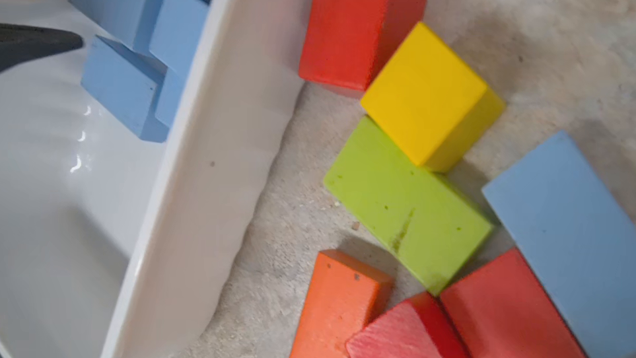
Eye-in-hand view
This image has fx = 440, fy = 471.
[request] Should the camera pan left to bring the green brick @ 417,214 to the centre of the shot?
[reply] no
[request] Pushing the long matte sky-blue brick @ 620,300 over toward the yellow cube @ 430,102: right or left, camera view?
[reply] left
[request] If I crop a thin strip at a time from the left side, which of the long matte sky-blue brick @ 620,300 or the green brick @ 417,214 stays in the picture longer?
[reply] the long matte sky-blue brick
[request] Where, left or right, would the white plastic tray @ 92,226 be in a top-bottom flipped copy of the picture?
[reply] left
